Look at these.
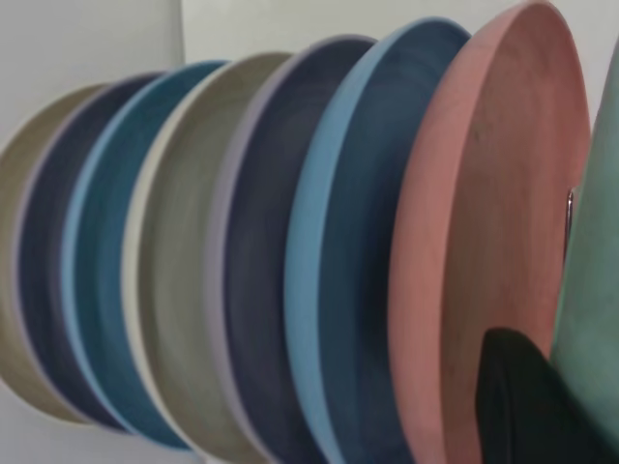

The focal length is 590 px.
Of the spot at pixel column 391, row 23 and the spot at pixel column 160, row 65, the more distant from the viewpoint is the spot at pixel column 160, row 65.
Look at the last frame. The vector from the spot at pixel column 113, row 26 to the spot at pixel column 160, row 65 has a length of 53 millimeters.
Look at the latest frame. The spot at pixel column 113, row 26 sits 522 millimeters from the camera.
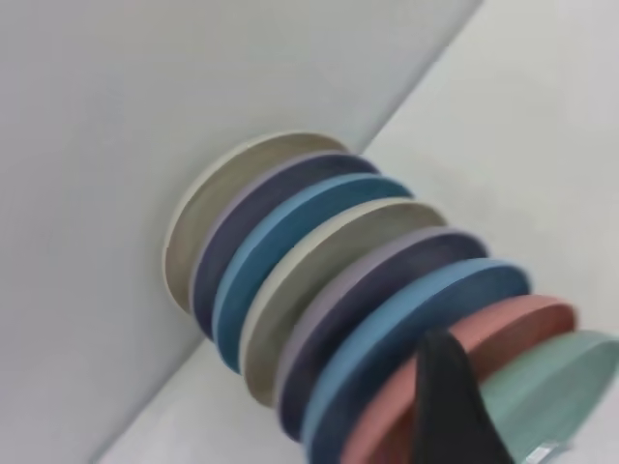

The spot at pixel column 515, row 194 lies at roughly 573 millimeters from the camera.
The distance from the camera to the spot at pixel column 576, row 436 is 478 millimeters.
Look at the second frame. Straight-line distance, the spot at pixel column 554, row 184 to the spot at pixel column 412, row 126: 162 millimeters.
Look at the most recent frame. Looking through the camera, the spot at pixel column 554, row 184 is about 564 millimeters away.
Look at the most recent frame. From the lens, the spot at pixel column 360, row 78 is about 568 millimeters away.
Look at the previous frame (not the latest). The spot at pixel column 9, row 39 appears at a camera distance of 512 millimeters.
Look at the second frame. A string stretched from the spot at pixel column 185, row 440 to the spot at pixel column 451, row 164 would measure 380 millimeters.
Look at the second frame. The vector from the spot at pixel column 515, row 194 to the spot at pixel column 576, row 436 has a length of 223 millimeters.
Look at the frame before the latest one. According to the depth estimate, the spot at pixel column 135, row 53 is 524 millimeters from the camera.
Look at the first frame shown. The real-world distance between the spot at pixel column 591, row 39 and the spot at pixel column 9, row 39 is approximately 457 millimeters.
